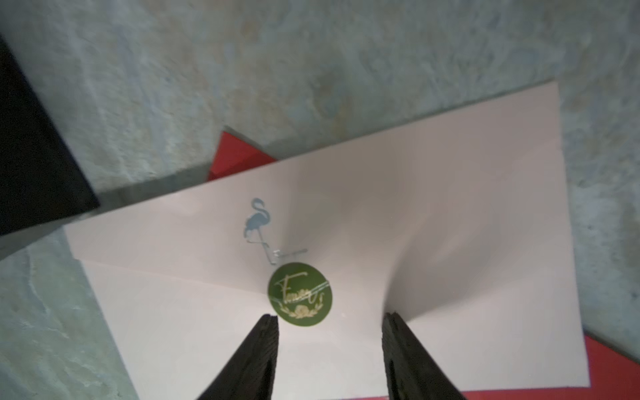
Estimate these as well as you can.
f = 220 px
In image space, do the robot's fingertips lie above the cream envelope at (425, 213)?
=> No.
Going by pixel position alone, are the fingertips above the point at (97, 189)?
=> No.
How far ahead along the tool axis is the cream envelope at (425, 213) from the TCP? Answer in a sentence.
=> The along-axis distance from the fingertips to the cream envelope at (425, 213) works out to 2.0 centimeters.
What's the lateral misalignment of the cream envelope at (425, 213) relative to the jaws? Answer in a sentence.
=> The left-right offset of the cream envelope at (425, 213) with respect to the end effector is 4.1 centimeters to the right.
